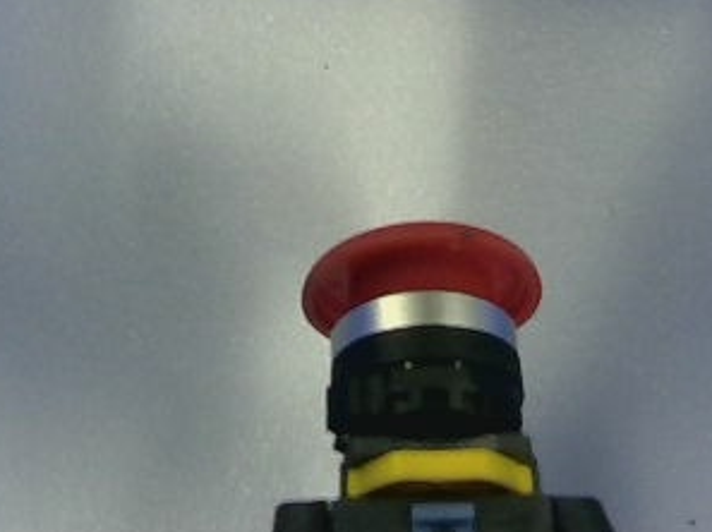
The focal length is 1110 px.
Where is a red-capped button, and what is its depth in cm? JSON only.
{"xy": [415, 255], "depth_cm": 16.2}
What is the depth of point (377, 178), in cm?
22.5
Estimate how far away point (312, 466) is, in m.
0.225
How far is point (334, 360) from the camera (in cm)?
16.2
